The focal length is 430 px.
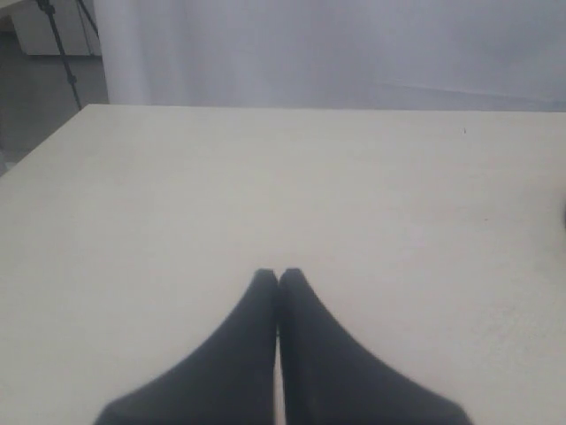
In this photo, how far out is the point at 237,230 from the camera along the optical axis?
42.1 centimetres

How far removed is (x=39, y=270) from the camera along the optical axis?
0.384 meters

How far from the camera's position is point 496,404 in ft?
0.887

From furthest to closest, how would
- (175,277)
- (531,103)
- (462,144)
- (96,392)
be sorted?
(531,103) > (462,144) > (175,277) > (96,392)

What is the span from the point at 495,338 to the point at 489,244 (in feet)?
0.348

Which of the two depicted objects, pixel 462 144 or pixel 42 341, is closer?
pixel 42 341

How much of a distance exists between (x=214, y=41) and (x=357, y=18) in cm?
29.0

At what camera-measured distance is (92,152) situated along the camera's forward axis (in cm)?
55.9

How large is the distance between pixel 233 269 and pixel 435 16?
0.712 metres

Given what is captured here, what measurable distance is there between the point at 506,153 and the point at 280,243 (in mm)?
316

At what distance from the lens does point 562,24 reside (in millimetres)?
829

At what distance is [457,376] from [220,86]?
0.774m

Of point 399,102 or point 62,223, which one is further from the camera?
point 399,102

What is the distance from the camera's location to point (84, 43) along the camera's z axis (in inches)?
121.55

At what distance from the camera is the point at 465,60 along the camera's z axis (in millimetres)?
887

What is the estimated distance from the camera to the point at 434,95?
93.3cm

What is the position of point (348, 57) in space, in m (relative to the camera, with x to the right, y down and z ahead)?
(0.139, -0.280, 0.903)

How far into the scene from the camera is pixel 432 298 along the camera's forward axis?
1.128 feet

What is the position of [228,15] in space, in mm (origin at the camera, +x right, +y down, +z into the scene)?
(-104, -350, 864)

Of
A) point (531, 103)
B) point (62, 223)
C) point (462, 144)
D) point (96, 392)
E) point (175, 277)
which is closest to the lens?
point (96, 392)

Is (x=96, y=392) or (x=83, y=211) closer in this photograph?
(x=96, y=392)

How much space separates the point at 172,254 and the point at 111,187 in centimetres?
14.7

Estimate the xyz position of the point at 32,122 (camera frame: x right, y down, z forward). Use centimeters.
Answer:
(-140.0, -39.5, 247.3)
